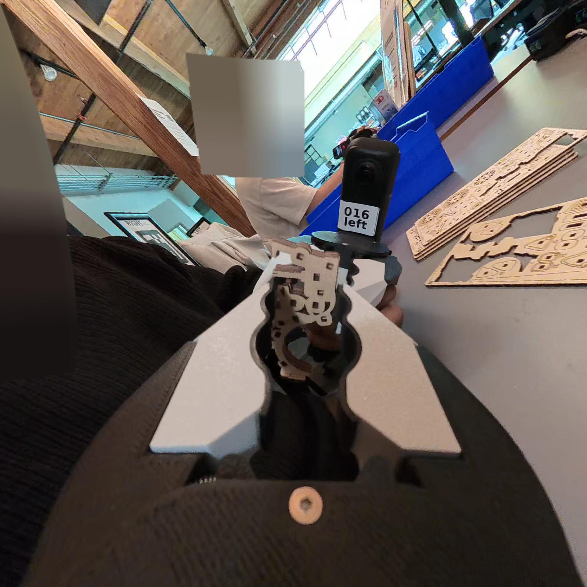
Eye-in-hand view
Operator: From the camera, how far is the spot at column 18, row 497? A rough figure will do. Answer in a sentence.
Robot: The distance from the camera to the spot at column 18, row 497 is 15 centimeters.
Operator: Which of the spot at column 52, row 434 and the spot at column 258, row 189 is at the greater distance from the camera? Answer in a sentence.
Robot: Of the spot at column 52, row 434 and the spot at column 258, row 189, the more remote from the camera is the spot at column 258, row 189.
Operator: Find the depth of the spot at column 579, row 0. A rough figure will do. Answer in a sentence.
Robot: Measured from the camera, the spot at column 579, row 0 is 47 centimeters away.
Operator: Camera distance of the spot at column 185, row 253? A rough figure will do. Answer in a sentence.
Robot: From the lens, the spot at column 185, row 253 is about 107 centimeters away.
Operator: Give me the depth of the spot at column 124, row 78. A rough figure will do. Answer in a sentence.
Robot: The spot at column 124, row 78 lies at roughly 180 centimeters from the camera.
